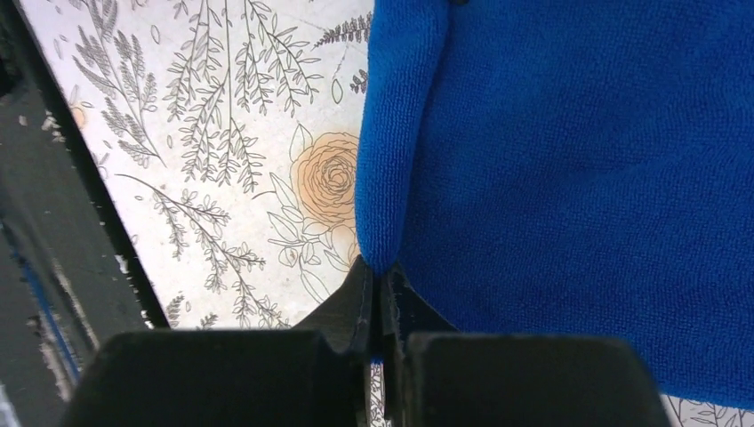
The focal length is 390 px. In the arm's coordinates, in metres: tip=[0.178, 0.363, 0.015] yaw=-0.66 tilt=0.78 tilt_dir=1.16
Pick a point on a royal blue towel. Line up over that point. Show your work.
Royal blue towel: pixel (556, 166)
Where the gripper would land: (381, 260)
Offset right in the picture ~ 0.062 m
Offset up in the picture ~ 0.037 m
Picture right, in the arm's axes = (cos(yaw), sin(yaw)) = (cos(-0.66), sin(-0.66)) = (0.790, -0.613)
Picture up, in the arm's axes = (-sin(yaw), cos(yaw)) = (0.613, 0.790)
Move = offset right * picture right + offset up * picture up = 0.062 * (0.790, -0.613) + 0.037 * (0.613, 0.790) = (0.072, -0.009) m
Goal = tip + move = (0.178, 0.363) + (0.072, -0.009) = (0.250, 0.354) m
Distance to move = sqrt(0.072**2 + (-0.009)**2) = 0.073 m
Lined up before the move (within 0.02 m)? 0.073 >= 0.02, so no
